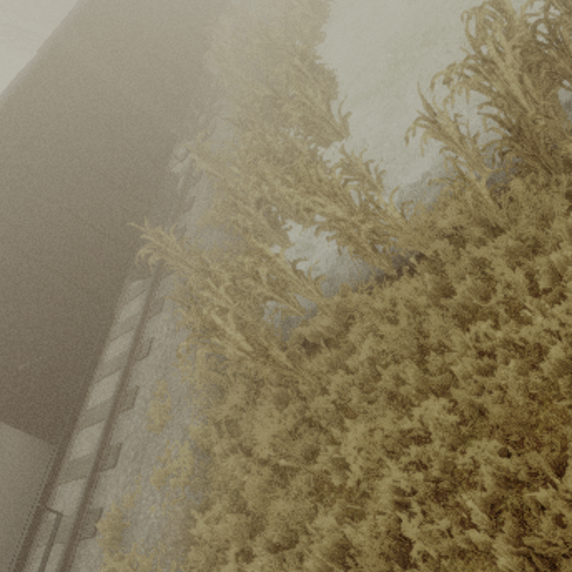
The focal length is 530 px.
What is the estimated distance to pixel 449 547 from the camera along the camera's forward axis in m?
5.37

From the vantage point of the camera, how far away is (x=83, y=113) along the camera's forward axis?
35.9 ft

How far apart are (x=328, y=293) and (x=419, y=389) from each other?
2.70 metres

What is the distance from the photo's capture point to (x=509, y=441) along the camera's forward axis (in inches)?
205

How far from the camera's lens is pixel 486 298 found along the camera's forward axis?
646cm

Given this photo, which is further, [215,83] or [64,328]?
[215,83]

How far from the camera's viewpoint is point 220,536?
6.95 meters

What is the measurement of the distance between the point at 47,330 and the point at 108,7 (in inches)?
365

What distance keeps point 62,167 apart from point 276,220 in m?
4.44

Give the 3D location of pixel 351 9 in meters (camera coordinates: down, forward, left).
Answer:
(-8.22, 14.98, -1.92)

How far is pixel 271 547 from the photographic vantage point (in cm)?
684

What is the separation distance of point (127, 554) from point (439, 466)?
461 cm

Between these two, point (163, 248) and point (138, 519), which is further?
point (163, 248)

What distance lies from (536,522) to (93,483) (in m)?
6.96

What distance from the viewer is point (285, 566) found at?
6147 mm

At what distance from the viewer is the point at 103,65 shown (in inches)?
490

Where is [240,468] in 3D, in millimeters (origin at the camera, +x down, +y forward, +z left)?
(2400, 7675, 681)

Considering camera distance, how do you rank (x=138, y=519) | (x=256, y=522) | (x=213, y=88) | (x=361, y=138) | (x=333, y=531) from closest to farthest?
1. (x=333, y=531)
2. (x=256, y=522)
3. (x=138, y=519)
4. (x=361, y=138)
5. (x=213, y=88)

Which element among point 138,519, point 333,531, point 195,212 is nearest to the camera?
point 333,531

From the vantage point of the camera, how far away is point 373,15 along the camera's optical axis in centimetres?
1365

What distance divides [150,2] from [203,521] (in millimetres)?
13707

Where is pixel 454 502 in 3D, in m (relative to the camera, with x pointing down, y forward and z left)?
(1.98, 5.65, -1.54)

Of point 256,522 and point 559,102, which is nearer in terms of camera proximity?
point 559,102
